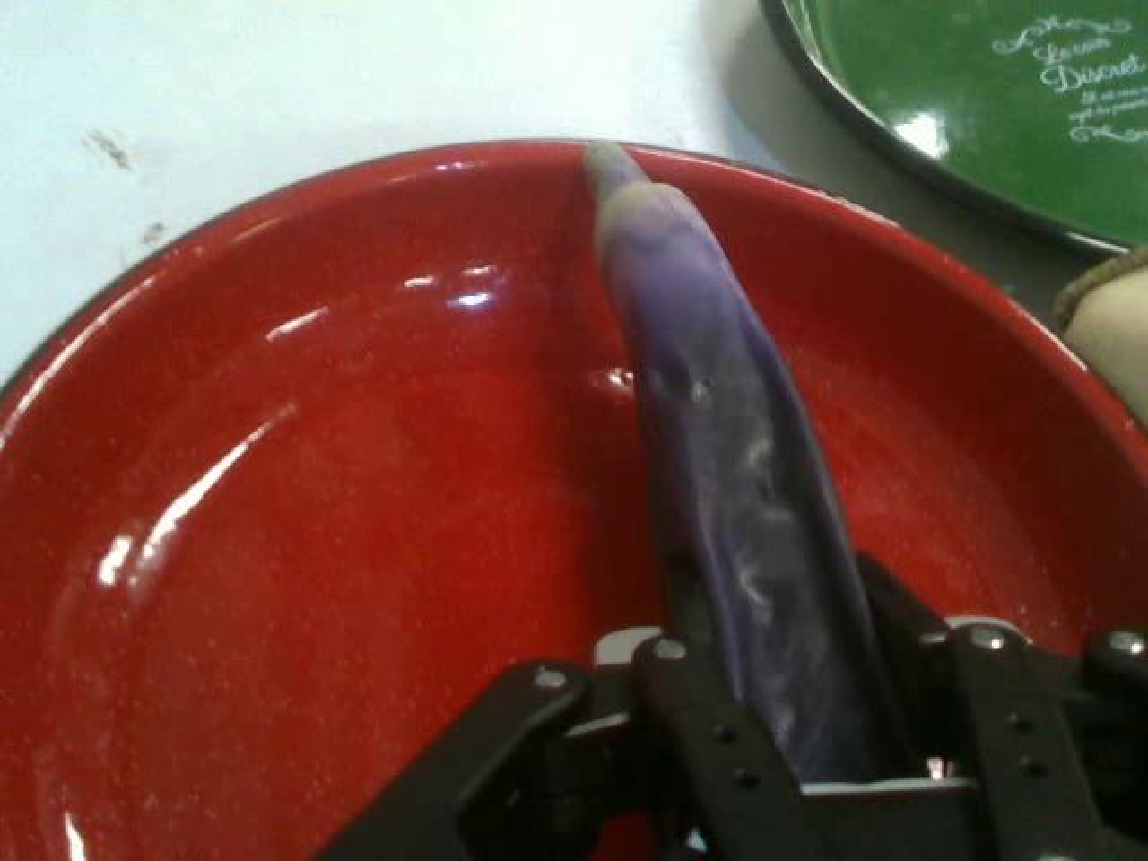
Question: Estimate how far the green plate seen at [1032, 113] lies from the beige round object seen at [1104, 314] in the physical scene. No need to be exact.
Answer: 123mm

